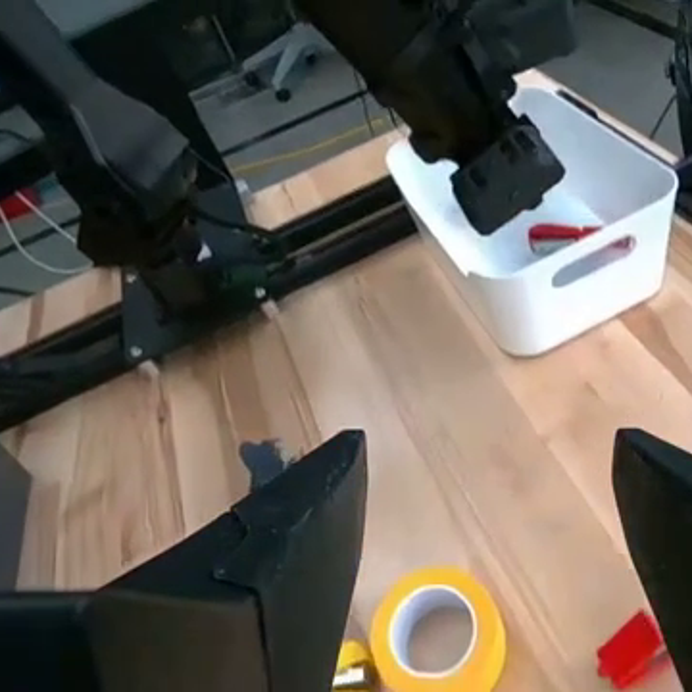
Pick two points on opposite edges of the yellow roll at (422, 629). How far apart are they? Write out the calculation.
Real size ≈ 6.3 cm
Edge pixels: (371, 629), (504, 629)
Size in the image = 504 − 371 = 133 px
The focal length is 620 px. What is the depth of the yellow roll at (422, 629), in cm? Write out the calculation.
Depth = focal length × real size / size in the image = 620 × 6.3 / 133 = 29.4 cm
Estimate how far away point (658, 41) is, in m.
2.338
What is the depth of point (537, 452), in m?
0.365
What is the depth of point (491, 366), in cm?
41.8
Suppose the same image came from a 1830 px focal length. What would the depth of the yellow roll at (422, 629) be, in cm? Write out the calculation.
Depth = focal length × real size / size in the image = 1830 × 6.3 / 133 = 86.7 cm
